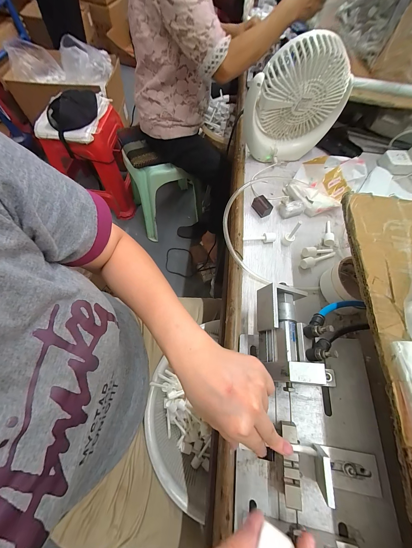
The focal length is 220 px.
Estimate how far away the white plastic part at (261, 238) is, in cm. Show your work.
Edge pixels: (243, 238), (276, 238)
Actual size ≈ 6.4 cm
Size in pixels = 276 − 243 = 33 px
Depth = focal length × actual size ÷ size in pixels = 220 × 6.4 ÷ 33 = 42.7 cm
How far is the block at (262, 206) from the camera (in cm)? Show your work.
Edge pixels: (254, 198), (269, 214)
Actual size ≈ 4.8 cm
Size in pixels = √((269 − 254)² + (214 − 198)²) = 22 px
Depth = focal length × actual size ÷ size in pixels = 220 × 4.8 ÷ 22 = 48.0 cm
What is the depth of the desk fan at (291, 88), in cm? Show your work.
Edge pixels: (343, 43), (249, 151)
Actual size ≈ 29.6 cm
Size in pixels = √((343 − 249)² + (151 − 43)²) = 143 px
Depth = focal length × actual size ÷ size in pixels = 220 × 29.6 ÷ 143 = 45.5 cm
